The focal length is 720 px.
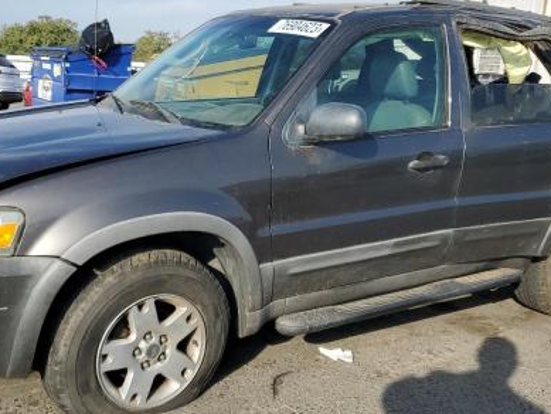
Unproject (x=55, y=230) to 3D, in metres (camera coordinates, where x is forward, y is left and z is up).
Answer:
(2.62, 0.82, -0.09)

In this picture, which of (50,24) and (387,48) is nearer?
(387,48)

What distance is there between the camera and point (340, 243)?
3.42m

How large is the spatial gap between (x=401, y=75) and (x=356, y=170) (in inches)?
27.0

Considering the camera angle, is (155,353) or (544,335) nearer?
(155,353)

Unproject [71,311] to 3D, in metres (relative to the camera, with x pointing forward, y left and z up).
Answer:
(2.77, 0.80, -0.41)

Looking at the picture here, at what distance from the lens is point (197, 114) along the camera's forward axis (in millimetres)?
3431

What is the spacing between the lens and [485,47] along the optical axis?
4212 millimetres

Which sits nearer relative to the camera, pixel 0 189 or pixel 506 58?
pixel 0 189

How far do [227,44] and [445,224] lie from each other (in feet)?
5.00

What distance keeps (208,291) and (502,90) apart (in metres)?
2.08

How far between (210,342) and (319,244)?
68cm

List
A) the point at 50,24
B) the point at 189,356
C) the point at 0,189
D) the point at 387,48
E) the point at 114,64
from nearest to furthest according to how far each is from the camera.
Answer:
the point at 0,189
the point at 189,356
the point at 387,48
the point at 114,64
the point at 50,24

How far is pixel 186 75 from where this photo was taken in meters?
3.89

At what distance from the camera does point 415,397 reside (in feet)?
11.4

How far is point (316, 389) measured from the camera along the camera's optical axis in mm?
3459

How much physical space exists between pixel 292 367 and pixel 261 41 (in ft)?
5.58

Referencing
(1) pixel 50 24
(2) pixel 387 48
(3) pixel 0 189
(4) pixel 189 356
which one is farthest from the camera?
(1) pixel 50 24

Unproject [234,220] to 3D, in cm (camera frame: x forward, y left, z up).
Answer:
(303, 17, -6)

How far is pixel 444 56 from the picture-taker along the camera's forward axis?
3.86 m

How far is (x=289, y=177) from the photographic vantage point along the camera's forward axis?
10.4 feet

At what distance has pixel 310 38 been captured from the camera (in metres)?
3.53

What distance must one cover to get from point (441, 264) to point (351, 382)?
83 cm
